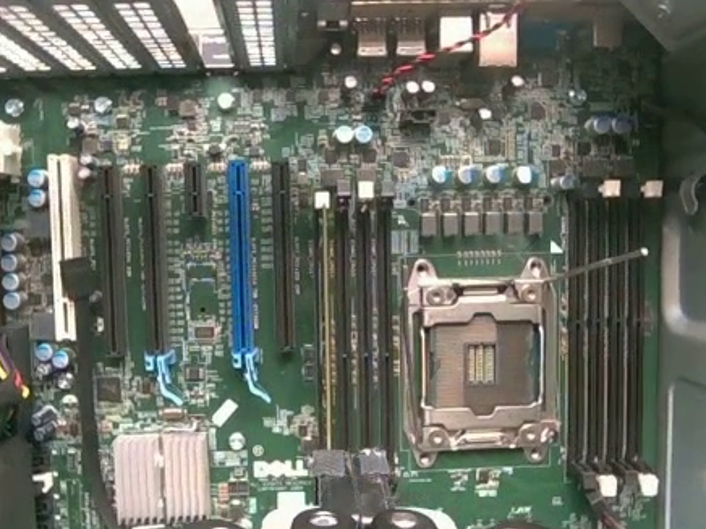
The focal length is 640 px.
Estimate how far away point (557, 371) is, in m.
0.320
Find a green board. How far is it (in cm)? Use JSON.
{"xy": [167, 122], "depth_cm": 30.7}
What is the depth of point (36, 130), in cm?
30.5
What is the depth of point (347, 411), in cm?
31.5
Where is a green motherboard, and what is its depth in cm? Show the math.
Location: (277, 206)
Edge pixels: (11, 315), (658, 279)
Size in the image = √((658 - 11)² + (315 - 279)²) = 648 px
Actual size ≈ 32.2 cm
Distance = focal length × actual size / size in the image = 640 × 32.2 / 648 = 31.8 cm
